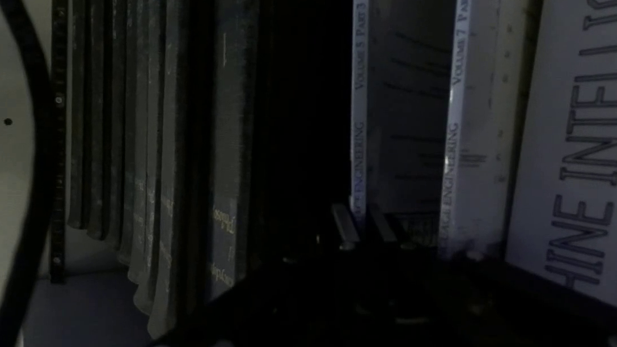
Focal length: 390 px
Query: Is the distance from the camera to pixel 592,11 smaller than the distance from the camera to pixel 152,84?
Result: yes
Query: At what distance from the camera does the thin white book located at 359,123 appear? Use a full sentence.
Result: In camera coordinates, the thin white book located at 359,123 has a depth of 0.153 m.
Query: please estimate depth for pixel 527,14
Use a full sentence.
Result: Pixel 527,14 is at a depth of 0.143 m.
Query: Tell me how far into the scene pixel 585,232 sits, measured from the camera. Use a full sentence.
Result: Pixel 585,232 lies at roughly 0.128 m from the camera.
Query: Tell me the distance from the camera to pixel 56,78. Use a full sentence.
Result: Pixel 56,78 sits 0.440 m from the camera.
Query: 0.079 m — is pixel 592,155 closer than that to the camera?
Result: no
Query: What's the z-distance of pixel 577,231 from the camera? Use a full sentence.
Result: The image puts pixel 577,231 at a depth of 0.129 m.
